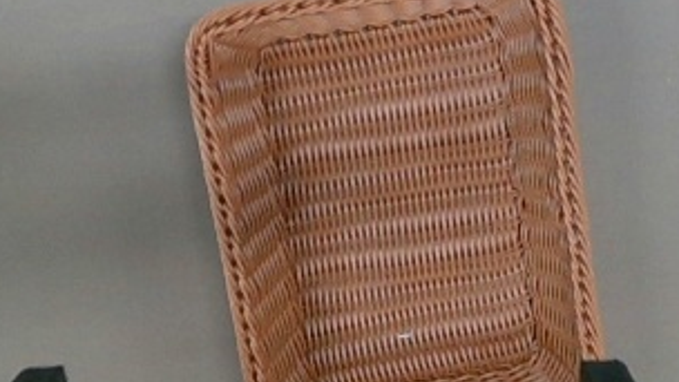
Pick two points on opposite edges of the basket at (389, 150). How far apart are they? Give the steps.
True span ≈ 24.4 cm
Edges: (223, 253), (583, 199)
Span in pixels = √((583 - 223)² + (253 - 199)²) = 364 px
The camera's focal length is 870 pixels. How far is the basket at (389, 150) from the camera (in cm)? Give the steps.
Depth = focal length · true span / span in pixels = 870 · 24.4 / 364 = 58.3 cm
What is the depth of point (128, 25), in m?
0.617
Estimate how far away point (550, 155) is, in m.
0.568
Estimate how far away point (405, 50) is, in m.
0.612
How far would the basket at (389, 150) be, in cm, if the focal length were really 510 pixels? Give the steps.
Depth = focal length · true span / span in pixels = 510 · 24.4 / 364 = 34.2 cm
